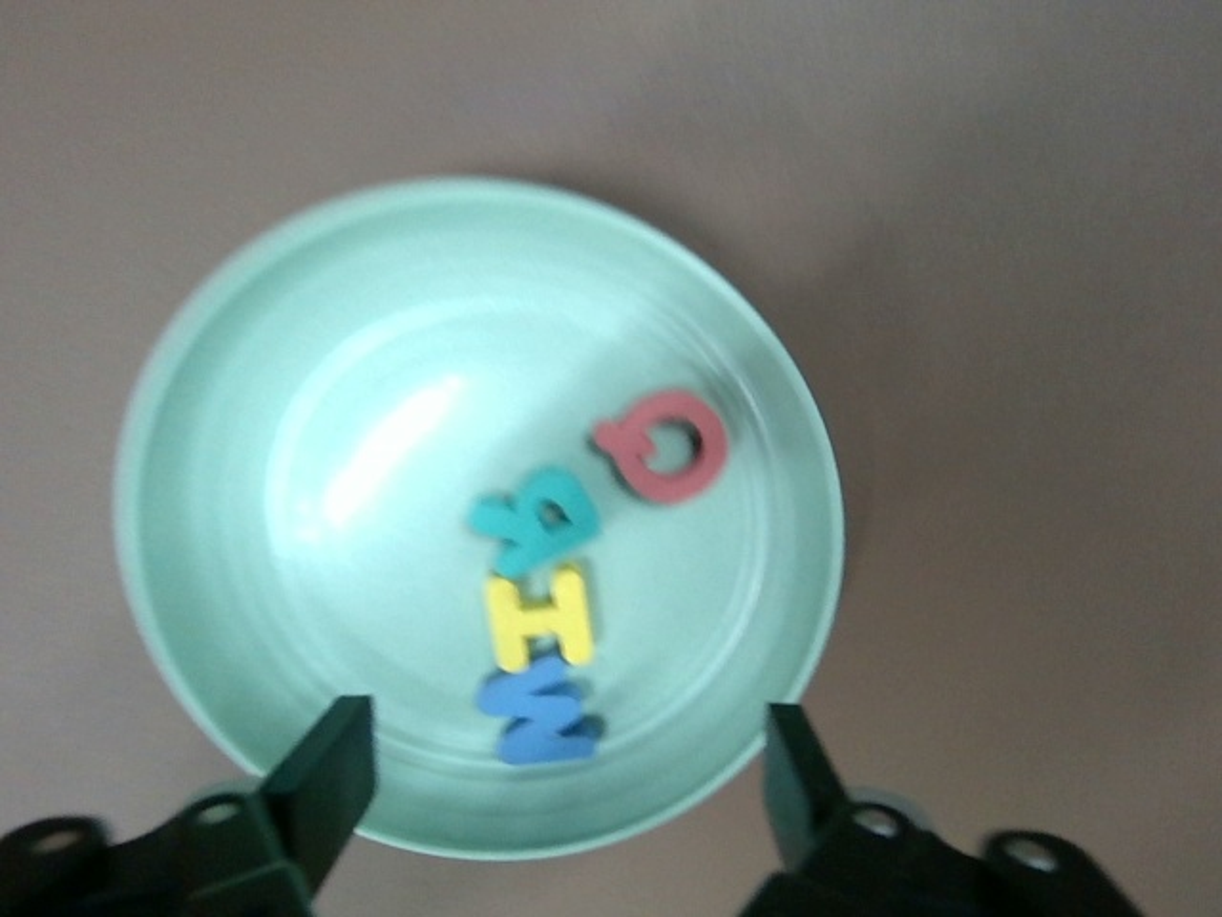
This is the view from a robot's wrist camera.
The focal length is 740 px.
- Teleop here, how wide is the red letter so I can set the jaws? Round it. Write numbers in words.
- three centimetres
- What distance separates the red letter from the camera? Round it. Write numbers in words.
- twenty-one centimetres
